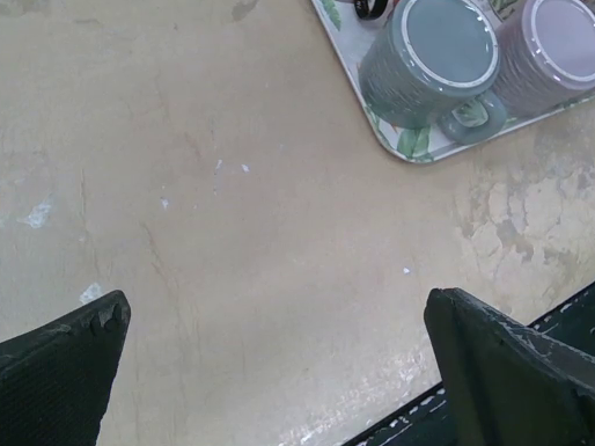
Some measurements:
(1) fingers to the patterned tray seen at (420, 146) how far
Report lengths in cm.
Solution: The patterned tray seen at (420, 146) is 35.3cm away.
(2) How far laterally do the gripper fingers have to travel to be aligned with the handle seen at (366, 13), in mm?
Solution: Approximately 58mm to the right.
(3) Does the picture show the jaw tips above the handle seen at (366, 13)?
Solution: No.
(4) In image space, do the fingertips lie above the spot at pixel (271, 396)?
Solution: Yes.
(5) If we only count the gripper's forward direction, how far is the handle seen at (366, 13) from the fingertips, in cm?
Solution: The handle seen at (366, 13) is 37.8cm ahead.
